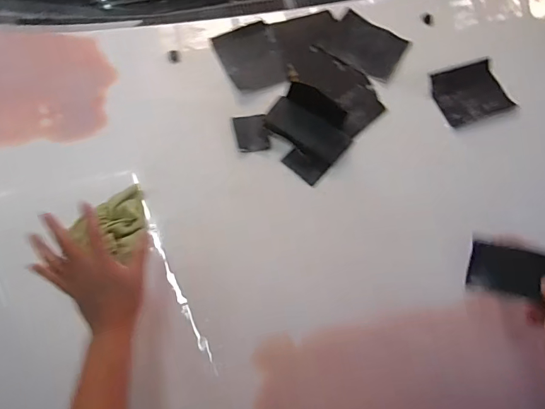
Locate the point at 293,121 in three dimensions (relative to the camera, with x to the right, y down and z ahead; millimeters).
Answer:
(33, -139, 723)

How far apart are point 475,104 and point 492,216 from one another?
0.21 metres

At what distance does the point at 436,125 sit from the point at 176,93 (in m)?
0.46

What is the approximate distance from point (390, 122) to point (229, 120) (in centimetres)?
27.9

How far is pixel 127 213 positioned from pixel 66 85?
0.957ft

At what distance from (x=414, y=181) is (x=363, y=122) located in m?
0.14

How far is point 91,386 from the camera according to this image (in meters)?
0.46

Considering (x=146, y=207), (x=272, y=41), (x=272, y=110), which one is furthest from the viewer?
(x=272, y=41)

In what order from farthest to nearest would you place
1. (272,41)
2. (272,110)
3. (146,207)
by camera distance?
(272,41)
(272,110)
(146,207)

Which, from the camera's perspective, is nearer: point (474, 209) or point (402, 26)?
point (474, 209)

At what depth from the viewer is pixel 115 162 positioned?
70.4 cm

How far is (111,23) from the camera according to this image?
0.81 metres

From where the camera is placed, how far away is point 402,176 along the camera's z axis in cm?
71.6

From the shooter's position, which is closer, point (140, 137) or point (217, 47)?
point (140, 137)

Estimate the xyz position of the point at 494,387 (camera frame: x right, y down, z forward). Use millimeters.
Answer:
(330, 272, 655)

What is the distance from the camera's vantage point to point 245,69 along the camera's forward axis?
0.78m

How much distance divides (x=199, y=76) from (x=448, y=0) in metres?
0.54

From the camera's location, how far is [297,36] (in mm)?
813

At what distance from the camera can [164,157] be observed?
70.9 centimetres

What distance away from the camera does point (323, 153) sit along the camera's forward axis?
2.343 feet

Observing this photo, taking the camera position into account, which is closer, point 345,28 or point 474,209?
point 474,209

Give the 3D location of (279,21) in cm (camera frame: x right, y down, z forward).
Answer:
(1.2, -35.1, 82.9)

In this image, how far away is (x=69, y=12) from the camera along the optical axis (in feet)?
2.82
